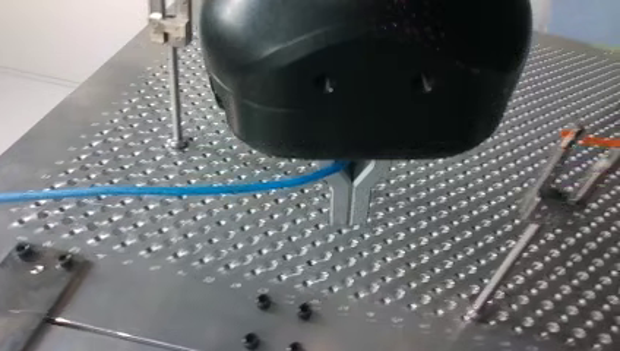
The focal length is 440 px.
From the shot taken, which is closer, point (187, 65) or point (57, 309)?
point (57, 309)

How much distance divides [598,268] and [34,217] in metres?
0.471

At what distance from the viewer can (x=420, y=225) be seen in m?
0.405

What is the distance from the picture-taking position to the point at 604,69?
729 mm

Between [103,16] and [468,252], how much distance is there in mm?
1425

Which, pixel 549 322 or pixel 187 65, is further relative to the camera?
pixel 187 65

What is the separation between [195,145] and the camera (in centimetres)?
43.6

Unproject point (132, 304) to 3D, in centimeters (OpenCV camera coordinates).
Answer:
(-12.4, 7.8, 30.2)

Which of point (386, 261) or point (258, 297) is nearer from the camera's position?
point (258, 297)

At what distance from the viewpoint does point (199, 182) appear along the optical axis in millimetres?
398

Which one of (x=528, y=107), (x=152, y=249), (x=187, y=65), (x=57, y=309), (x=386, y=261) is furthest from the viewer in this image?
(x=528, y=107)

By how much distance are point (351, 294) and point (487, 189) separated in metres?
0.206

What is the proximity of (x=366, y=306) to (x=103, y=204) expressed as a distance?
0.226 metres

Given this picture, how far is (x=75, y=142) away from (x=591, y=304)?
469 mm

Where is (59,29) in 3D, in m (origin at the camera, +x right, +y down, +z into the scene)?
(-0.843, -0.525, 1.468)

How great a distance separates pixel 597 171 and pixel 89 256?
33.3 cm

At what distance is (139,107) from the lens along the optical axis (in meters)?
0.467

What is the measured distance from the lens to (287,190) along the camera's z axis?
1.337 ft

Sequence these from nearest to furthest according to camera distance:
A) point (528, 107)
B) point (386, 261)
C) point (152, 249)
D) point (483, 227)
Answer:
1. point (152, 249)
2. point (386, 261)
3. point (483, 227)
4. point (528, 107)

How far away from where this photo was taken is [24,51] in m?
1.552

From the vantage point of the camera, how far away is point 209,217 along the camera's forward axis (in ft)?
1.216

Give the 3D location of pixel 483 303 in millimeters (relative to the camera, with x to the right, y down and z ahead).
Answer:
(124, 84, 328)

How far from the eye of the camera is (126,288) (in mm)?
310
